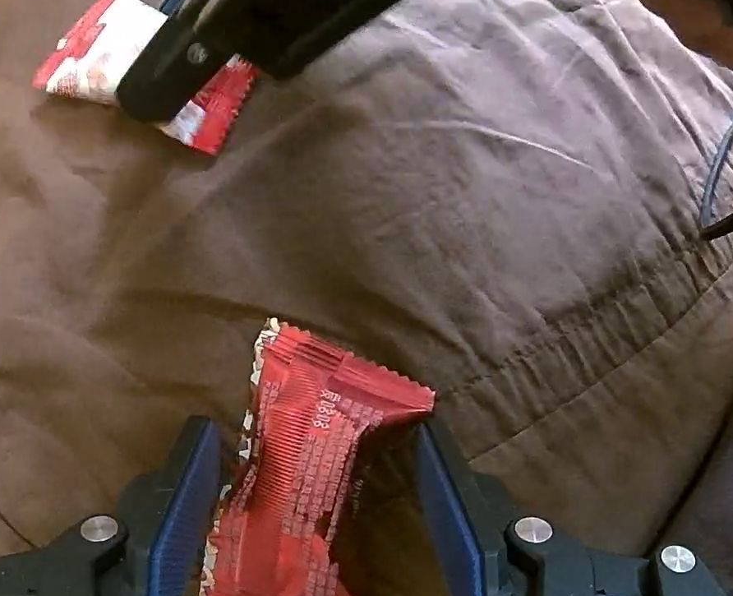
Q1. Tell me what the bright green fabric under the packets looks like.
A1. The fabric is brown, not bright green, and it looks wrinkled.

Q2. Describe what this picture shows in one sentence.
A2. Black gripper fingers with blue inner faces sit around a red packet on wrinkled brown fabric, while a white-and-red packet lies at the top left, partly hidden by another black mechanical part.

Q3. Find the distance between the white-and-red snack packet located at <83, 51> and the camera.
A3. 14.0 centimeters

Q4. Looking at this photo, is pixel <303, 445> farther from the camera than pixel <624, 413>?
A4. no

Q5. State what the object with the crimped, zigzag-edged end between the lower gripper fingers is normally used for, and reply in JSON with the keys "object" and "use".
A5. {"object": "sealed wrapper", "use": "holding and protecting a packaged item, such as a snack"}

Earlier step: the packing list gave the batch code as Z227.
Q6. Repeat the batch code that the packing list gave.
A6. Batch code Z227

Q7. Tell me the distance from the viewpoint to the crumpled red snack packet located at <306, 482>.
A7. 11.6 centimeters

